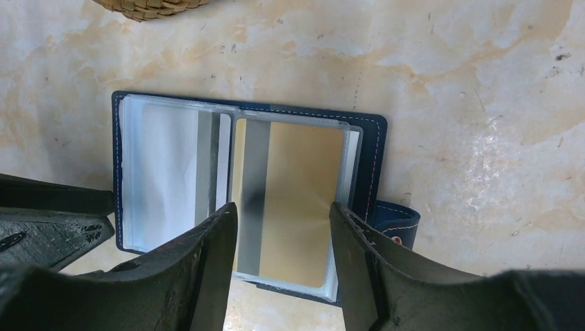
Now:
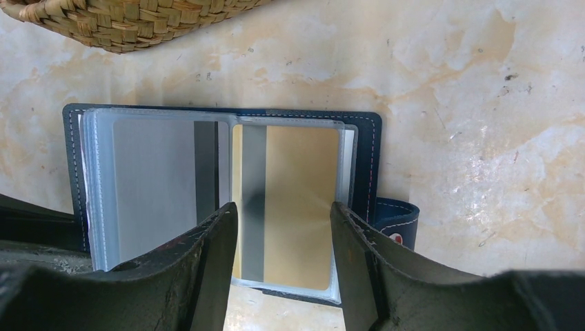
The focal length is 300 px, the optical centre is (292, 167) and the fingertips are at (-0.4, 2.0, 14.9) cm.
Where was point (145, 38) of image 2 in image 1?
[171, 3]
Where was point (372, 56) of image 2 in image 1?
[410, 32]
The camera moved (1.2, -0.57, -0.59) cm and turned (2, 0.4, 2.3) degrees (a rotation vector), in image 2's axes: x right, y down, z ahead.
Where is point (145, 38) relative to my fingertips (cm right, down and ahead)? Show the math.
Match in image 1: (171, 3)
Lens distortion: small
Without the rotation = (171, 3) rotated by (-2, -0.4, -2.3) degrees = (165, 21)
Parallax in x = 165 − 145 = 20 px
Pixels from centre = 165 − 292 = -127 px
Depth = (focal length × move right − pixels from centre × move ahead) ÷ parallax = (300 × 1.2 − (-127) × (-0.59)) ÷ 20 = (360 − 74.93) ÷ 20 = 285.07 ÷ 20 = 14.3 cm
Right of the camera ≈ -7.2 cm
Down from the camera ≈ -6.2 cm
From the fingertips = (right, down, depth) − fingertips = (-7.2, -6.2, 14.3) − (-0.4, 2.0, 14.9) = (-6.8, -8.2, -0.6) cm
If I closed now, would that point be between the fingertips? no
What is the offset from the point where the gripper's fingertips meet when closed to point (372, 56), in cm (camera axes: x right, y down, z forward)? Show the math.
Match in image 1: (410, 32)
Lens distortion: small
Without the rotation = (410, 32) rotated by (-2, -0.4, -2.3) degrees = (401, 40)
Parallax in x = 401 − 372 = 29 px
Pixels from centre = 401 − 292 = 109 px
Depth = (focal length × move right − pixels from centre × move ahead) ÷ parallax = (300 × 1.2 − 109 × (-0.59)) ÷ 29 = (360 − (-64.31)) ÷ 29 = 424.31 ÷ 29 = 14.6 cm
Right of the camera = (x − centre x) × depth ÷ focal length = (372 − 292) × 14.6 ÷ 300 = 3.9 cm
Down from the camera = (y − centre y) × depth ÷ focal length = (56 − 167) × 14.6 ÷ 300 = -5.4 cm
From the fingertips = (right, down, depth) − fingertips = (3.9, -5.4, 14.6) − (-0.4, 2.0, 14.9) = (4.3, -7.4, -0.3) cm
If I closed now, would that point be between the fingertips? no
